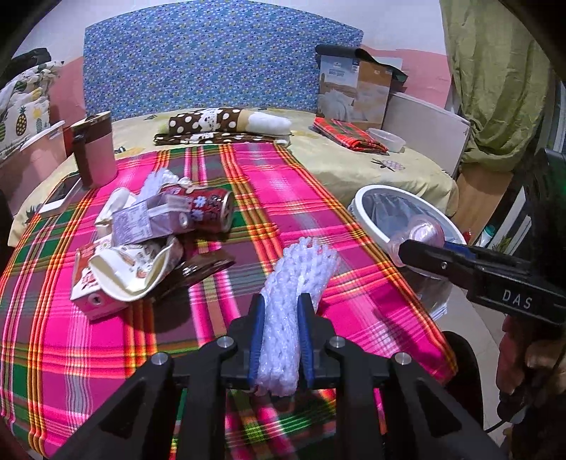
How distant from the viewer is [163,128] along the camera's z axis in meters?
0.623

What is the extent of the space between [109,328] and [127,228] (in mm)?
93

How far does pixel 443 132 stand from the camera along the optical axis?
0.825 meters

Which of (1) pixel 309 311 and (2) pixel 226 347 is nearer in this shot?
(2) pixel 226 347

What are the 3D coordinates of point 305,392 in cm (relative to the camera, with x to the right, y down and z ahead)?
(1.9, 10.7, 13.2)

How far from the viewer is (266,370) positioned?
0.288 feet

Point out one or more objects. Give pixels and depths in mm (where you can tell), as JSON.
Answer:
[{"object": "pink plaid cloth", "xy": [283, 197], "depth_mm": 320}, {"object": "white foam net", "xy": [297, 283]}, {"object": "paper bowl", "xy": [130, 272], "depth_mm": 139}, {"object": "blue dotted headboard", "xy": [198, 67], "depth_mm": 938}, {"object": "green curtain", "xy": [495, 81]}]

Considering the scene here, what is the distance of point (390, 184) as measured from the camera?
70.3cm

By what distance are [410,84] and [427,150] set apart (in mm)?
507

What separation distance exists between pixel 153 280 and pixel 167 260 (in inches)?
0.72

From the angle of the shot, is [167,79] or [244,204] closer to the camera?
[244,204]

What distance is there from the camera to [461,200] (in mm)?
865

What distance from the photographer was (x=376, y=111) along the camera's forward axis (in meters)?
1.100

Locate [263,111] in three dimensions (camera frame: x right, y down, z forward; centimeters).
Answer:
(-10.6, -84.1, 120.2)

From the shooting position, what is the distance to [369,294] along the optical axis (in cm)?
20.7

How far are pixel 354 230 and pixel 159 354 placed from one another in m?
0.271

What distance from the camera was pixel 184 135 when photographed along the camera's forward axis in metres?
0.663

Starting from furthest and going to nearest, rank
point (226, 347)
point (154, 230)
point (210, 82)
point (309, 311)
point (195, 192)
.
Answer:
point (210, 82) → point (195, 192) → point (154, 230) → point (309, 311) → point (226, 347)
